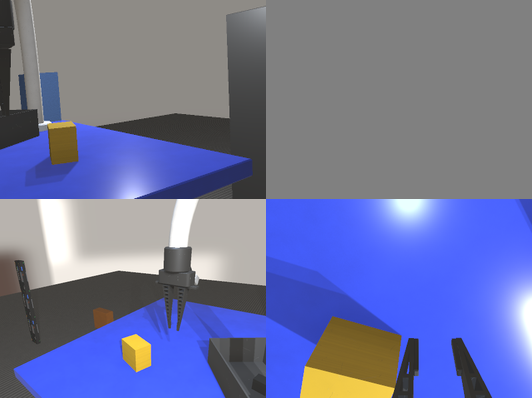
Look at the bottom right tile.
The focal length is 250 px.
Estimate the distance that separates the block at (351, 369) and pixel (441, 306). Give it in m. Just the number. 0.097
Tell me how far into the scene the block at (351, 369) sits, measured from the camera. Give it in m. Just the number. 0.201
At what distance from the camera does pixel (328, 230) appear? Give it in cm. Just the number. 20.3
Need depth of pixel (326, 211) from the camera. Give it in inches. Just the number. 7.7
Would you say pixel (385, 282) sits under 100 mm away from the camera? Nope
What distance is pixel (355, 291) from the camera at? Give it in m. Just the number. 0.231
